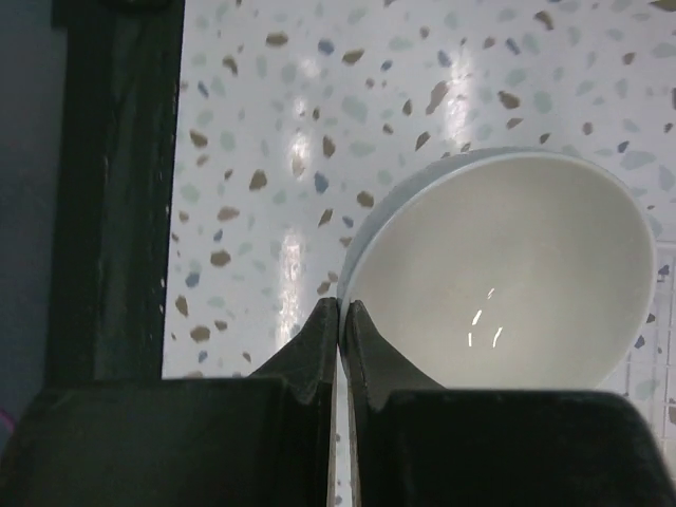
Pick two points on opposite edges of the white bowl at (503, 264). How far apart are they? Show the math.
Real span ≈ 11.0 cm
Edge pixels: (343, 268), (654, 268)
Span in pixels = 654 - 343 = 311 px
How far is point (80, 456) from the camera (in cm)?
3.1
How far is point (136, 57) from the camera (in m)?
0.381
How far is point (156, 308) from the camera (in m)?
0.379
